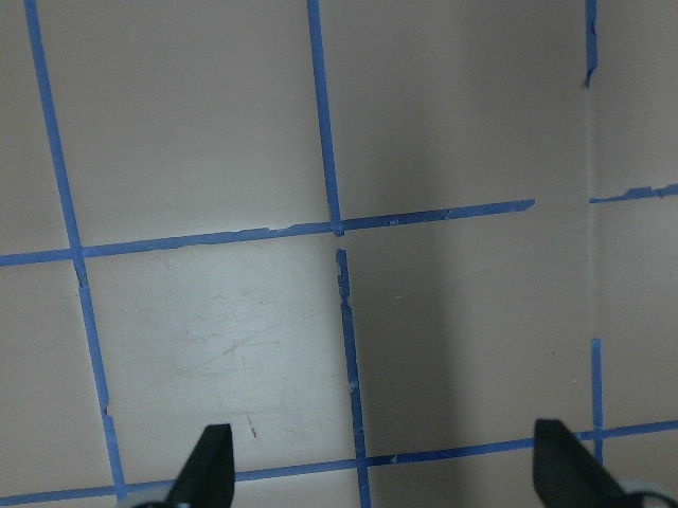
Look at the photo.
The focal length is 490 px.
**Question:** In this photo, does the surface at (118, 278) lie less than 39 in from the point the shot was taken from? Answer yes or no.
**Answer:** Yes.

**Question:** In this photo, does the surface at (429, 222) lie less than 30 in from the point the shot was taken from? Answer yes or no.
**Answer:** Yes.

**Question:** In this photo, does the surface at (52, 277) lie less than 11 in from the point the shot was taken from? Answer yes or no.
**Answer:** No.

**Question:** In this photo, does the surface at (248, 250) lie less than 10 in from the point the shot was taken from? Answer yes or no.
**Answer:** No.

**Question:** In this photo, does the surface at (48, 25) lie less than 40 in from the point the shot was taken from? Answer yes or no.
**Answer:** Yes.

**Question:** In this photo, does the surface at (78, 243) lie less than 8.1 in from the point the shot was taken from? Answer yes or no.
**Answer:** No.

